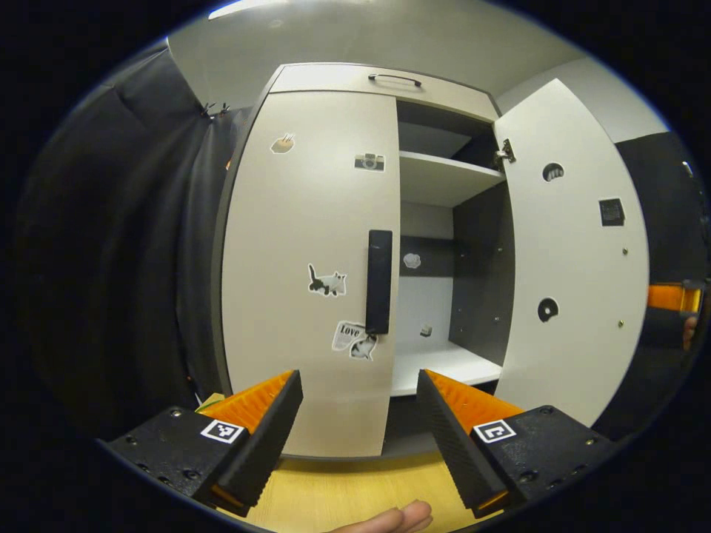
Question: What distance is the black vertical handle seen at (x=379, y=281) from the camera at? Measure in inches. Reply in plain English.
Answer: Depth: 11.1 inches.

Question: Now determine: the spot at (x=483, y=257) or the spot at (x=339, y=312), which is farther from the camera? Reply in plain English.
Answer: The spot at (x=483, y=257) is farther.

Question: What's the range from the camera to the spot at (x=164, y=211)? Measure in inches. Reply in plain English.
Answer: Depth: 22.3 inches.

Question: Work out how far the spot at (x=346, y=199) is from the camera's viewpoint. Measure in inches. Reply in plain English.
Answer: Roughly 12.2 inches from the viewpoint.

Question: From where the camera sits, does the spot at (x=425, y=301) lie nearer than the spot at (x=244, y=428)? Answer yes or no.
Answer: no

Question: Distance of the spot at (x=194, y=224) from the lens? Measure in inches. Reply in plain English.
Answer: About 26.7 inches.

